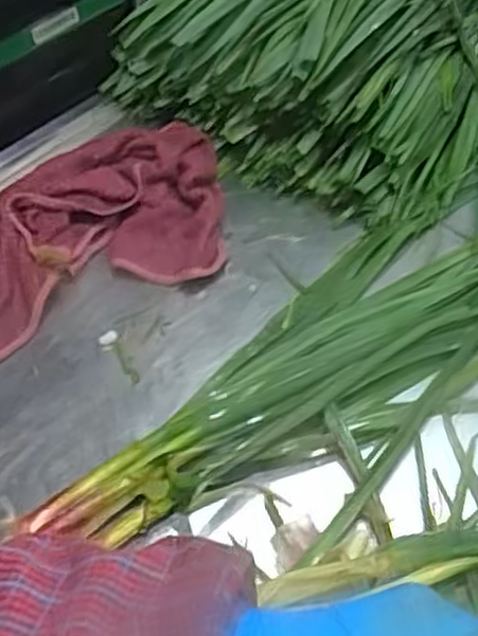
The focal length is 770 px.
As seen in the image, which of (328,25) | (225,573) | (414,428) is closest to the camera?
(225,573)

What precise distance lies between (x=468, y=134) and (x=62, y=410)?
0.490m

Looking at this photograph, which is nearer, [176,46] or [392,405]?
[392,405]

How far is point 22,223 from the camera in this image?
29.15 inches

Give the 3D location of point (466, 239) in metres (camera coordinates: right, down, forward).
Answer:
(0.220, -0.075, 0.728)

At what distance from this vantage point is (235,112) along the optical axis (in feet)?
2.601

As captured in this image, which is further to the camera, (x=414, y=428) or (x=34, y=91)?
(x=34, y=91)

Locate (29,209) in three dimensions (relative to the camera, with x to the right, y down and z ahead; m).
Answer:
(-0.195, -0.103, 0.739)

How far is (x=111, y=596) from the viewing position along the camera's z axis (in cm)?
30.9

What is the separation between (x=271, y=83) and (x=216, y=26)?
0.331 feet

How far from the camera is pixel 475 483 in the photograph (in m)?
0.592

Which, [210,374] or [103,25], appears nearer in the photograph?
[210,374]

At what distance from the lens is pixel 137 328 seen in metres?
0.702

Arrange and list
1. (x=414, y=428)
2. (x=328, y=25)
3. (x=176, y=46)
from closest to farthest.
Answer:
(x=414, y=428)
(x=328, y=25)
(x=176, y=46)

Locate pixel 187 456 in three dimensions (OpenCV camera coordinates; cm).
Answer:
(-3.8, 10.3, 60.4)

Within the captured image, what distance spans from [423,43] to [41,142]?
420mm

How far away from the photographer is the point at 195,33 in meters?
0.788

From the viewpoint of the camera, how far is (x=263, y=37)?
770 mm

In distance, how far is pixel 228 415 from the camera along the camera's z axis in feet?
2.031

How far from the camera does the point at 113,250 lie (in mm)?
747

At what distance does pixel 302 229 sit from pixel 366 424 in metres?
0.227

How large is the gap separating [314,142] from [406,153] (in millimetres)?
93

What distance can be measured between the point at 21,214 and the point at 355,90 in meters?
0.336
